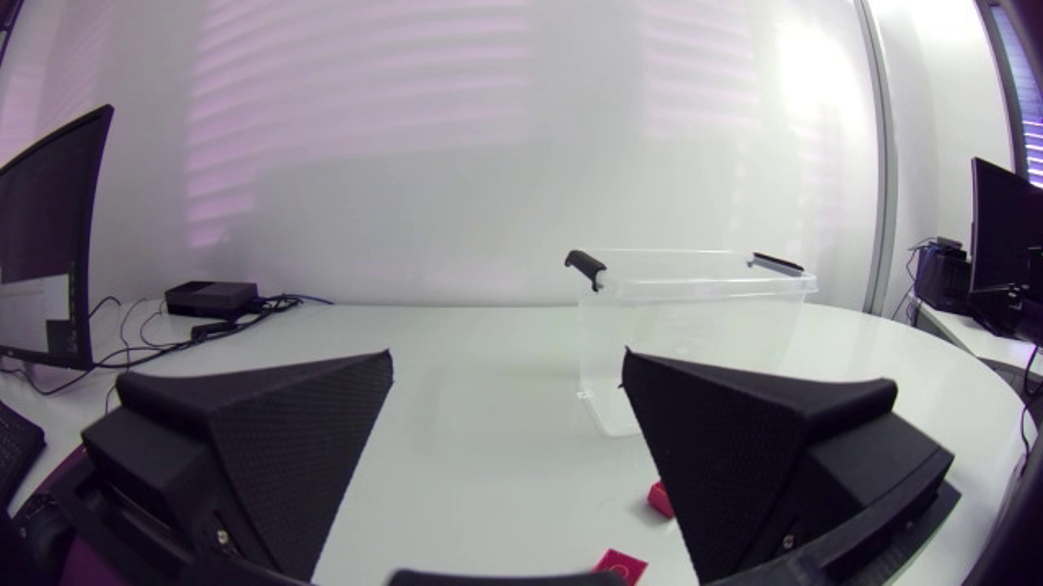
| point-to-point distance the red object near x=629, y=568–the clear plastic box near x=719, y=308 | 24.4 cm. |
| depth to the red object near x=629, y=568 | 17.3 cm. |
